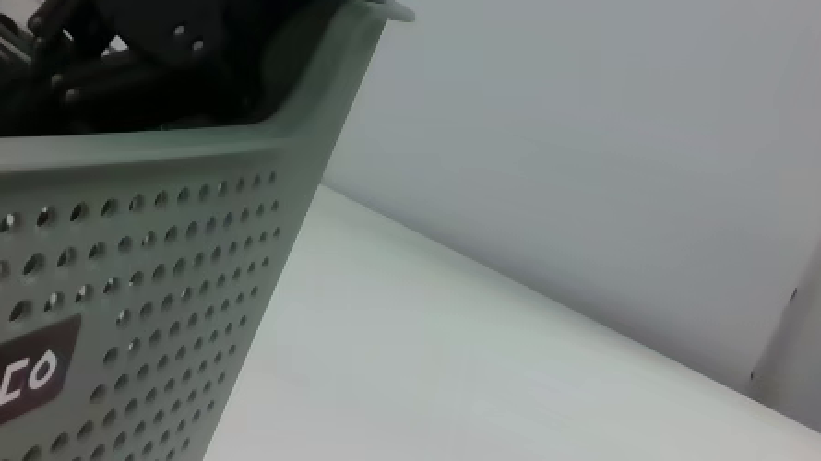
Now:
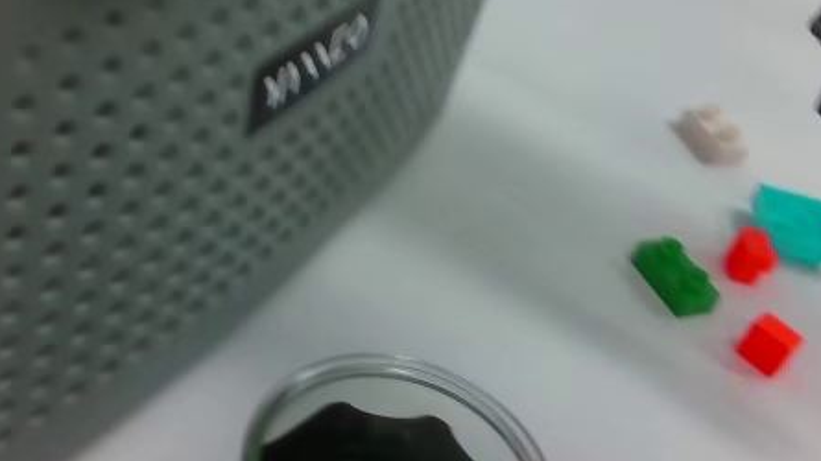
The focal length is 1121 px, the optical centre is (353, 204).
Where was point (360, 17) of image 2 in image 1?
[49, 354]
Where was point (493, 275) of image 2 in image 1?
out of view
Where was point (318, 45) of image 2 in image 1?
out of view
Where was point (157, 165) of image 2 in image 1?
out of view
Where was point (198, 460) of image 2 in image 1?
out of view
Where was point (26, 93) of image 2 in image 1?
out of view
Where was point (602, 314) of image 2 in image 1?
out of view
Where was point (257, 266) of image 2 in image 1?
out of view
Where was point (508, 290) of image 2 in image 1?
out of view
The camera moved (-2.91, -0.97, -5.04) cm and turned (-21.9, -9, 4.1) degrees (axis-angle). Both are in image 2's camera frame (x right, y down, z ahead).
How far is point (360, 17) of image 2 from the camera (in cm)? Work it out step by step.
Match in image 1: (49, 354)
Lens distortion: small
Corrected for the turn = (49, 354) rotated by (21.9, 9, -4.1) degrees = (225, -65)
Disparity in x = 225 − 360 = -135 px
Pixels from centre = 225 − 353 = -128 px
Depth = (focal length × move right − pixels from centre × move ahead) ÷ disparity = (1121 × (-2.91) − (-128) × (-5.04)) ÷ (-135) = (-3262.11 − 645.12) ÷ (-135) = -3907.23 ÷ (-135) = 28.9 cm
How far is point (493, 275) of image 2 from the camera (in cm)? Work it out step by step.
Match in image 1: out of view, so can't triangulate
Depth by eye ≈ 39.2 cm
